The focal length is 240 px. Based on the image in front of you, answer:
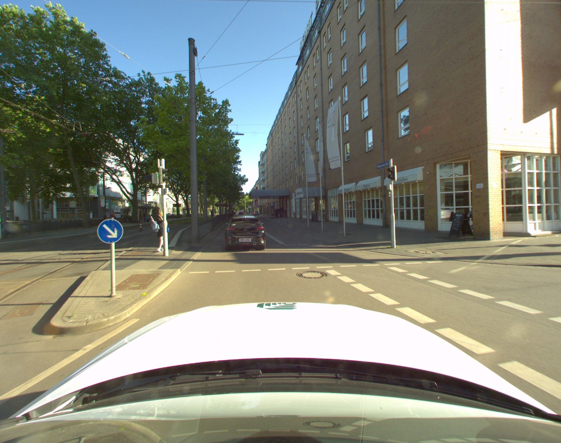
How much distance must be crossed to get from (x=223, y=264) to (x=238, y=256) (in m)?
1.22

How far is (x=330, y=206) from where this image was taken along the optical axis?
1126 inches

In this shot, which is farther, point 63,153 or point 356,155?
point 63,153

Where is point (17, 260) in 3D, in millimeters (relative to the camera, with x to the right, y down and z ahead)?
(-9247, 1339, 8317)

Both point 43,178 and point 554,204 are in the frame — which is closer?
point 554,204

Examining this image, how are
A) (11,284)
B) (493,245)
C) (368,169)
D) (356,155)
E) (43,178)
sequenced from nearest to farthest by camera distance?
(11,284), (493,245), (368,169), (356,155), (43,178)

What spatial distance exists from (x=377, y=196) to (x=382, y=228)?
10.7 feet

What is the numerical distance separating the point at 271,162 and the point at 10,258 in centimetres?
6729

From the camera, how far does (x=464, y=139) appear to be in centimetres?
1155

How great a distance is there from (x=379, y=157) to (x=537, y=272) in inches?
523

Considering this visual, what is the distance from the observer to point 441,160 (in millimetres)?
12911

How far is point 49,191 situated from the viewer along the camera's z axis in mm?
40932

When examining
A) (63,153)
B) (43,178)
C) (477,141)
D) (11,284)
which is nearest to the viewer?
(11,284)

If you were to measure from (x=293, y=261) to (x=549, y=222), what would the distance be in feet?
44.3

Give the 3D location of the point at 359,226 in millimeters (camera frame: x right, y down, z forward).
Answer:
(6014, 379, 18752)

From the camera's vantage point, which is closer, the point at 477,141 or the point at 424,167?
the point at 477,141

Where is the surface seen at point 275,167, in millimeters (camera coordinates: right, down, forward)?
(-1263, -14129, 62906)

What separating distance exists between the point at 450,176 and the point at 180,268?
13.9 meters

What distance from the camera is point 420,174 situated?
46.1 ft

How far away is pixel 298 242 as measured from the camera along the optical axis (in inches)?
482

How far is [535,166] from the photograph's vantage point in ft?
38.6

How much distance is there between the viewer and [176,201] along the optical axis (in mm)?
58131

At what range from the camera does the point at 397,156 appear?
638 inches
